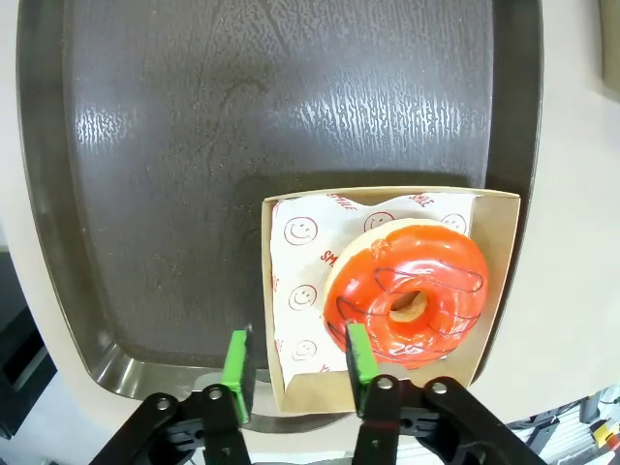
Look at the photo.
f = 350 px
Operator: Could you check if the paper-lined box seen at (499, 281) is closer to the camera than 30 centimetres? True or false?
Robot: True
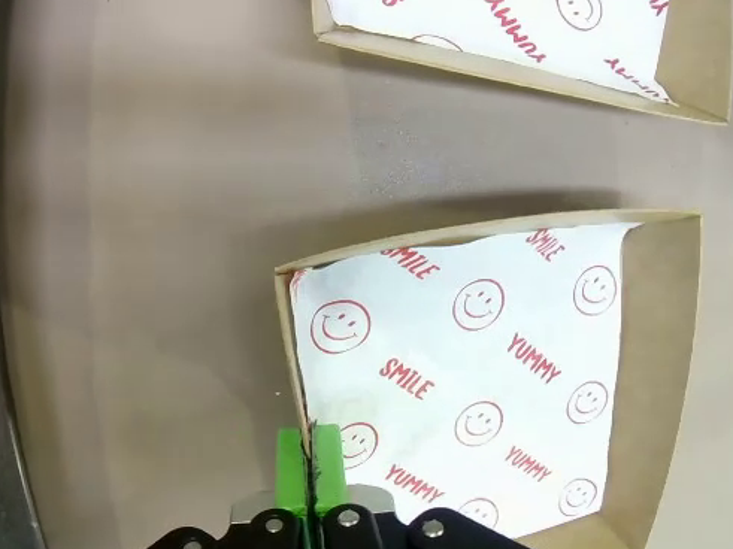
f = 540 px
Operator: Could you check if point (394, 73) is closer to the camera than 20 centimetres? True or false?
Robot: True
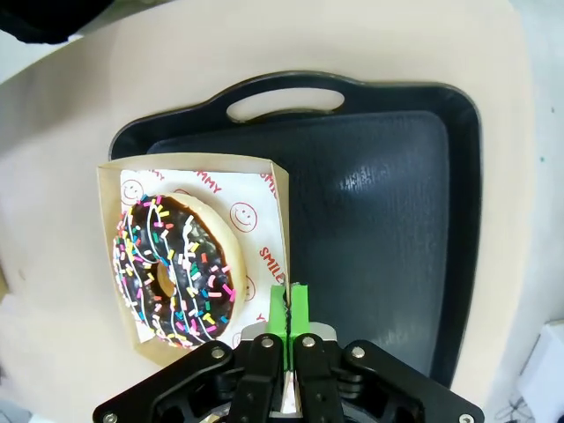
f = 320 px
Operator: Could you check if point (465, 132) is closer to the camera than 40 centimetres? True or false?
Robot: True
